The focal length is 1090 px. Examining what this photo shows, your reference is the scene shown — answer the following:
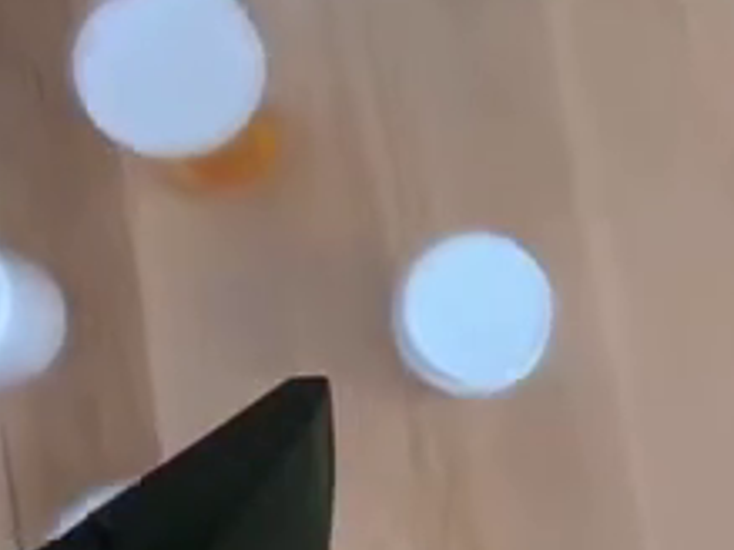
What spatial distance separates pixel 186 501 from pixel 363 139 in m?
0.259

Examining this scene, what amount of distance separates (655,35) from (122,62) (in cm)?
16.6

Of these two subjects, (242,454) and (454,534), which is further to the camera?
(454,534)

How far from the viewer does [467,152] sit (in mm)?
332

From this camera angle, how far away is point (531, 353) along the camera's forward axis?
0.255m

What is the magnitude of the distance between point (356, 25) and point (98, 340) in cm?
12.2

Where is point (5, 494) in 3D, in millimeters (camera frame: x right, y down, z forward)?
(-101, 62, 323)

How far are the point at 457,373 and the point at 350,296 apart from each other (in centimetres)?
7.9

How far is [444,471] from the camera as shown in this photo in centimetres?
32.1

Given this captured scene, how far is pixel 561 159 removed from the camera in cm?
33.1

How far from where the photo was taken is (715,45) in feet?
1.098

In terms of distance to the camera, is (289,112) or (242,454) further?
(289,112)

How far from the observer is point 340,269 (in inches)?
12.94

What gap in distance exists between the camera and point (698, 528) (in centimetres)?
31.7

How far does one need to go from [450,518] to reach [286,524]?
0.238m

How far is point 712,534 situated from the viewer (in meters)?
0.317

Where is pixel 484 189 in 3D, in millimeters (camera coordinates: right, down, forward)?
(37, -26, 331)

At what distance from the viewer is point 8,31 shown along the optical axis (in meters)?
0.340

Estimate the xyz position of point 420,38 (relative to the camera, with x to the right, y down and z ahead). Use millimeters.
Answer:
(18, -73, 337)

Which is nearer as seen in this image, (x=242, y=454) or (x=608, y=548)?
(x=242, y=454)

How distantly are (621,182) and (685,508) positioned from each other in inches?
3.91
